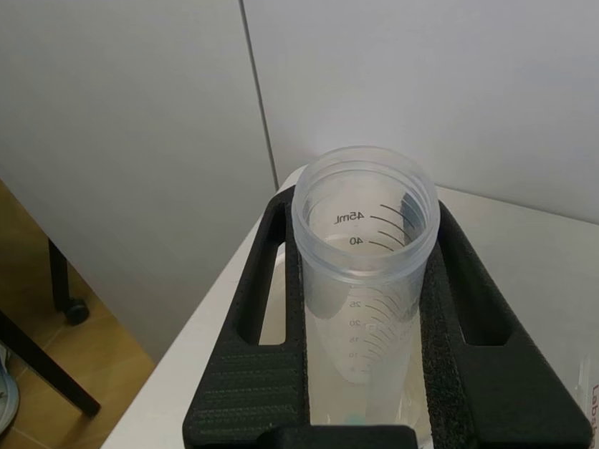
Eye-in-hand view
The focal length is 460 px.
(1) Depth reading at pixel (72, 164)?
Solution: 53.7 cm.
(2) Depth reading at pixel (214, 178)?
Solution: 43.3 cm.
(3) Depth reading at pixel (588, 310)?
Solution: 24.8 cm.
(4) Depth reading at pixel (296, 46)?
Solution: 28.4 cm.
